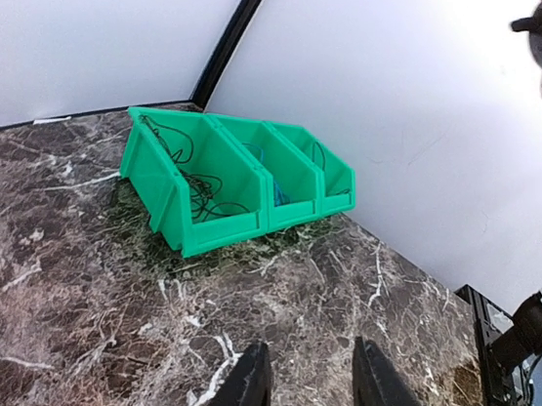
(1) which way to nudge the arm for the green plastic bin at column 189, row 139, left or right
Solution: Left
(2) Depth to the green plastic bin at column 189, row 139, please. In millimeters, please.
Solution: Approx. 429 mm
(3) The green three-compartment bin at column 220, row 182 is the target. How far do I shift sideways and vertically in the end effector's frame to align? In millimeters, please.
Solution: Left: 111 mm; down: 86 mm
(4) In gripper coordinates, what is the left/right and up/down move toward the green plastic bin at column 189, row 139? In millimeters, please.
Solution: Left: 158 mm; down: 38 mm
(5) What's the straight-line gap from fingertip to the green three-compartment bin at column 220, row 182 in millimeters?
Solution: Approx. 346 mm
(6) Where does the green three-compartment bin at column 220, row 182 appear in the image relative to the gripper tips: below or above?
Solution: Above
